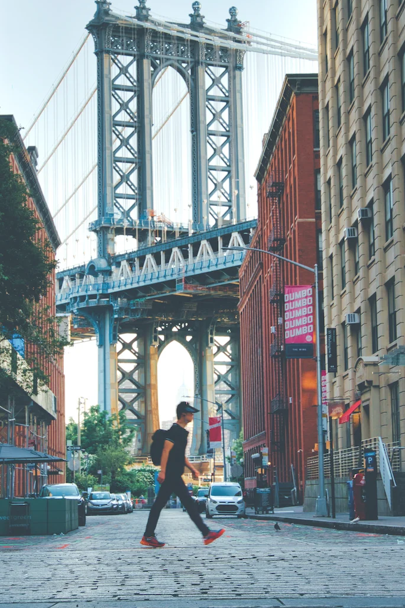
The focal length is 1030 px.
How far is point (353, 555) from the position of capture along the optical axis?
13913 millimetres

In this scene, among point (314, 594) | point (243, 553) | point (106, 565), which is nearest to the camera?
point (314, 594)

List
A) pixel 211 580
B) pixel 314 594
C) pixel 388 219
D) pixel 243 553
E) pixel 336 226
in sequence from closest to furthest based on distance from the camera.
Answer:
pixel 314 594 < pixel 211 580 < pixel 243 553 < pixel 388 219 < pixel 336 226

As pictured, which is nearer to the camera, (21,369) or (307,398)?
(21,369)

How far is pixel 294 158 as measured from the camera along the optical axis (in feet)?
199

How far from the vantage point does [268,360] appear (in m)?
76.6

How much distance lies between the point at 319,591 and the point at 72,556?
7337 millimetres

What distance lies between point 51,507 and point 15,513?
1144 mm

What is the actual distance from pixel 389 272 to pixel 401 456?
6.45 meters

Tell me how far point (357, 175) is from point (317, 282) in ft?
14.9

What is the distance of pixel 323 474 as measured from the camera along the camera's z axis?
3963 cm

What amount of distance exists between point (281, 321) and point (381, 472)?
122 feet

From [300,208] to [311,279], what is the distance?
13.5 feet

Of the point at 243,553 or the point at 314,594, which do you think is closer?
the point at 314,594

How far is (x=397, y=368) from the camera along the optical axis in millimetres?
34381

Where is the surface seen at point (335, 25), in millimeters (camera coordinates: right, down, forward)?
(6148, -12839, 47252)

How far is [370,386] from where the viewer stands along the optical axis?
3733 centimetres

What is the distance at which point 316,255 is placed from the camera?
5741 cm

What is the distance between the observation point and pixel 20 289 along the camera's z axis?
101ft

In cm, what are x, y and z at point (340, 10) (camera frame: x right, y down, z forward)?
(600, -1268, 4431)

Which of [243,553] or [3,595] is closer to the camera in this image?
[3,595]

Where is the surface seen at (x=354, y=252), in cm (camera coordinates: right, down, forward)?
(627, -212, 4242)

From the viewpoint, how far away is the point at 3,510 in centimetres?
2763
